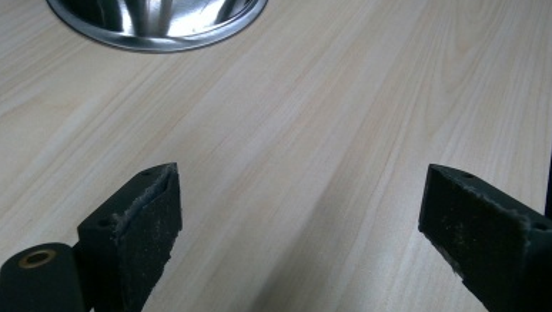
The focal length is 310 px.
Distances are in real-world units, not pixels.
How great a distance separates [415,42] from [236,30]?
12.4cm

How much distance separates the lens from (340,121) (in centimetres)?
17.5

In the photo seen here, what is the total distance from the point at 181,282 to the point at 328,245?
66 millimetres

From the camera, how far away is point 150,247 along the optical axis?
7.5 centimetres

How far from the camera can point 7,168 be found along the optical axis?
139 mm

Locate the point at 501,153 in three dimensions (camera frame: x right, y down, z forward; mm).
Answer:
(131, -2, 179)

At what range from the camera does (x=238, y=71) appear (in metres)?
0.184

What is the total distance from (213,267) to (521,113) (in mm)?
207

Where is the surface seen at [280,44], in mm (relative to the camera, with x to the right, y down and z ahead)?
(3, -71, 199)

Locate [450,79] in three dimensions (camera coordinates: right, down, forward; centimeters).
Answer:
(11.4, -5.0, 20.3)

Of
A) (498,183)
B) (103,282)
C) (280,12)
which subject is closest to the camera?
(103,282)

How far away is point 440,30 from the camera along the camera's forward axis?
8.89 inches

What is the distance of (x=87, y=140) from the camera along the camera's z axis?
0.495 feet

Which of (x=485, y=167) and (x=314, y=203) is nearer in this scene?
(x=314, y=203)

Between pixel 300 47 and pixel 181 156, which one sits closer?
pixel 181 156

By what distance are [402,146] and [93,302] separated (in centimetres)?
15.8

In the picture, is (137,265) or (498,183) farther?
(498,183)

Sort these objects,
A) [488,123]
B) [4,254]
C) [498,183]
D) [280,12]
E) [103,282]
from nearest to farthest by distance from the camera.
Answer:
[103,282] < [4,254] < [498,183] < [488,123] < [280,12]

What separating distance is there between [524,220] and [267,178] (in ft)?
0.346

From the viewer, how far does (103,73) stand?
6.74 inches

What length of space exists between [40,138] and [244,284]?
120mm

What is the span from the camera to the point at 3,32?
177 millimetres

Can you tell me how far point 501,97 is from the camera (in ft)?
0.658
